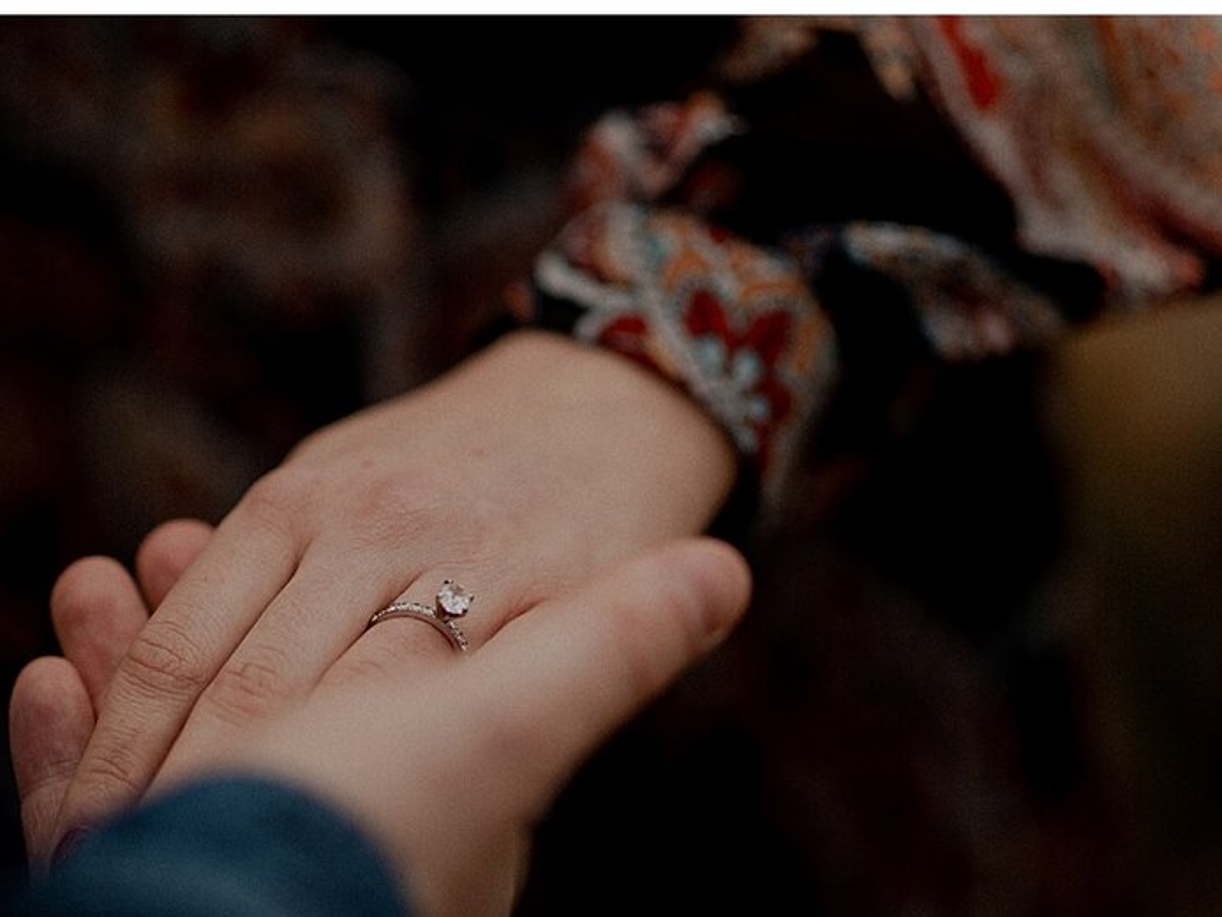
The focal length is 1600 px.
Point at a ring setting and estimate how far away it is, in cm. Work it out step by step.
Position in the image: (434, 612)
Edges: (371, 616), (466, 611)
Size in pixels = sqrt((466 - 371)^2 + (616 - 611)^2) = 95 px
Actual size ≈ 1.8 cm
Depth = focal length * actual size / size in pixels = 1600 * 1.8 / 95 = 30.3 cm
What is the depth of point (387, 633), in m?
0.297
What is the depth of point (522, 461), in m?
0.333
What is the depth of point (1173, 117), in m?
0.386
